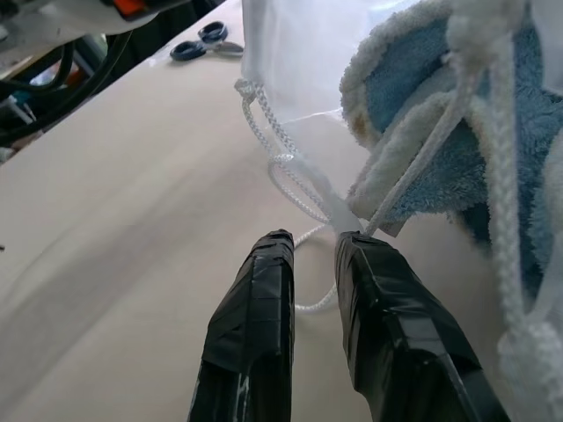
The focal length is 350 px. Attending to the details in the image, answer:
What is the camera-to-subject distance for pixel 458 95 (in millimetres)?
75

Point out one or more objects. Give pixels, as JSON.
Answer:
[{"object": "light blue towel", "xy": [457, 132]}, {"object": "hanging cords", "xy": [279, 158]}]

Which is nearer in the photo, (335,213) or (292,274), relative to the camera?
(292,274)

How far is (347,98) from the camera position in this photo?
0.115m

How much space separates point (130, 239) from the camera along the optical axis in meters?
0.263

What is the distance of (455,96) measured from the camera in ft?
0.253

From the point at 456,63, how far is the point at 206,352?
72 mm

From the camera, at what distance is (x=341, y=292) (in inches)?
3.21

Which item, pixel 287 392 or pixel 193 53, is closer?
pixel 287 392

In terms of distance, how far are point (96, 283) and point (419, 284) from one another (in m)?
0.238

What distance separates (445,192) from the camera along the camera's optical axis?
0.096m

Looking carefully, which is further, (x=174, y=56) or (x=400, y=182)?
(x=174, y=56)

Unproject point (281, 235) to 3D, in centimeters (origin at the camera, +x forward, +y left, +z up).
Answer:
(9.3, -0.1, -0.5)

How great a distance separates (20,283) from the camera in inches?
10.90

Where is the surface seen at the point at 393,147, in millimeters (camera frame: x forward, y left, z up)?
(95, -32, 19)

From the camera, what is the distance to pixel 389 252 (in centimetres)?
7.7

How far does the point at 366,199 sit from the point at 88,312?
8.25 inches

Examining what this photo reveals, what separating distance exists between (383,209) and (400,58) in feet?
0.146
